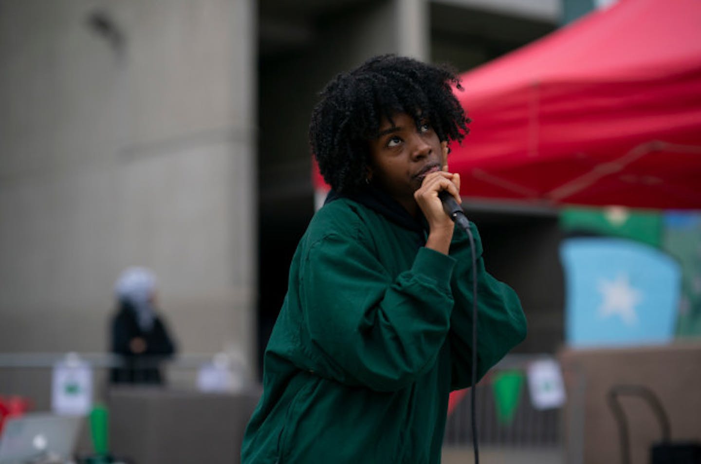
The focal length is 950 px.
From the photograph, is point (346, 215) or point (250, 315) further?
point (250, 315)

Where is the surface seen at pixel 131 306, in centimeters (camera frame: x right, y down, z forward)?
(-218, 74, 944)

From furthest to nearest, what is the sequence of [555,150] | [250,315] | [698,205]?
[250,315] → [698,205] → [555,150]

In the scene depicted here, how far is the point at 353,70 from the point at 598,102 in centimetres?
255

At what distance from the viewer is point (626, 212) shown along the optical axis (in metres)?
15.7

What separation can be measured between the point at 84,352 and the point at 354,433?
12.9m

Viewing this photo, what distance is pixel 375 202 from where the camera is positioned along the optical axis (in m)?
2.32

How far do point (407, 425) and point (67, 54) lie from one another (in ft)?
46.4

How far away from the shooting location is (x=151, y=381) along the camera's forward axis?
927cm

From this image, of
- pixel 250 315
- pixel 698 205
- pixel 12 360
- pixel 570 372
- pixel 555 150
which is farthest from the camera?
pixel 12 360

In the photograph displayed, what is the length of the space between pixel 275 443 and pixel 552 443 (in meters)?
6.97

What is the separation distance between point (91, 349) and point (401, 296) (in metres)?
12.9

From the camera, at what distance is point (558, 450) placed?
8336mm

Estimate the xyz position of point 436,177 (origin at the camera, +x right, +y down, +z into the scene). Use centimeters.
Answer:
(20, -13, 223)

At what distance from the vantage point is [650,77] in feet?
14.7

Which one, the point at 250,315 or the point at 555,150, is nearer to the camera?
the point at 555,150

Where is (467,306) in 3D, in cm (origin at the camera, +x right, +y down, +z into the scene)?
(28, 18, 232)

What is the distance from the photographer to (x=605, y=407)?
770 cm

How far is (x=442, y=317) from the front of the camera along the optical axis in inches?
82.5

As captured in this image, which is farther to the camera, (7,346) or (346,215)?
(7,346)

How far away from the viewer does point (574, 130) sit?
15.5 feet

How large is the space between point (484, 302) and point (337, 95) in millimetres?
625

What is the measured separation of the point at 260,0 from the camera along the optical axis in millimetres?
14602
